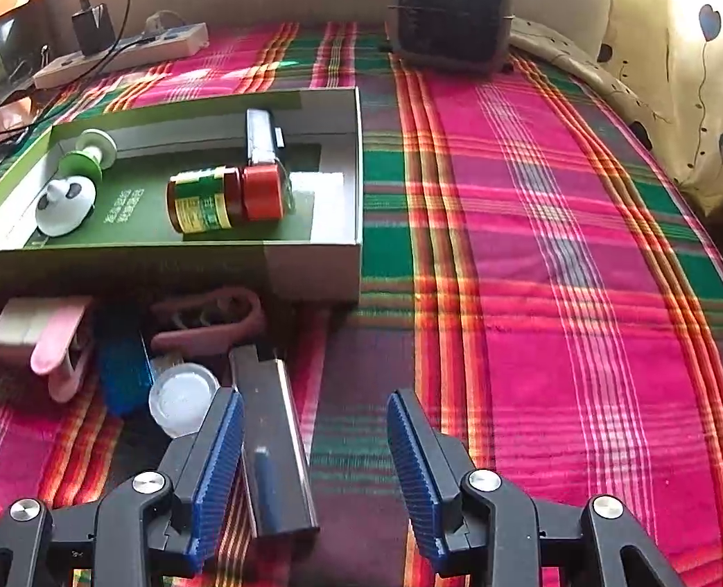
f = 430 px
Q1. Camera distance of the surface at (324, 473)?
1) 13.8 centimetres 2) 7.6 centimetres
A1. 1

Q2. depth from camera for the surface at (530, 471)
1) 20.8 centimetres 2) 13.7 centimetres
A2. 2

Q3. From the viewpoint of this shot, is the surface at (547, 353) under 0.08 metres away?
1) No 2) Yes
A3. 1

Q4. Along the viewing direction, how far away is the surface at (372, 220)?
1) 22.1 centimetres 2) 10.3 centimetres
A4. 1

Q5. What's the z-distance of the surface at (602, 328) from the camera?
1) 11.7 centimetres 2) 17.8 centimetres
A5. 2

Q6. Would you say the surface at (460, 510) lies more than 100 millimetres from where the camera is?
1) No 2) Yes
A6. 1

